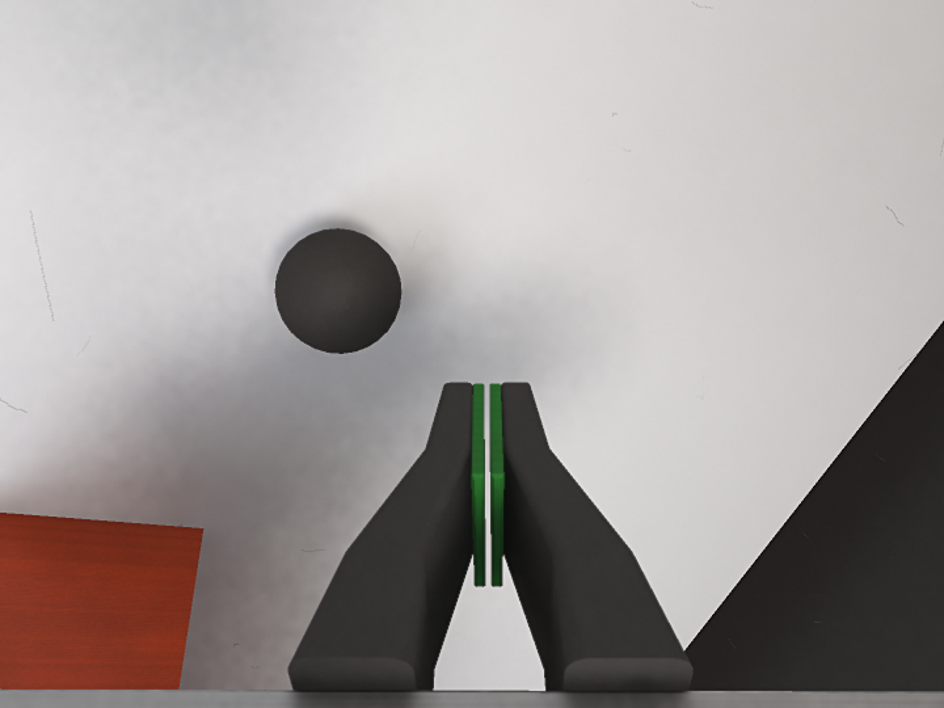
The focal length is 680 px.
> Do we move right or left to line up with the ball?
left
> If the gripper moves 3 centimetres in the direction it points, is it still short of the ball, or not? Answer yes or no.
Yes.
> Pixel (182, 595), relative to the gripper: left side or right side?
left
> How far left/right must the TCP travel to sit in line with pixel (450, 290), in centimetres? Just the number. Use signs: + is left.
1.0
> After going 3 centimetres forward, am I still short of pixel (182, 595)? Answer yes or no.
No.
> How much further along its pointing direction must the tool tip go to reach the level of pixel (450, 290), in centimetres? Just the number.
8.1
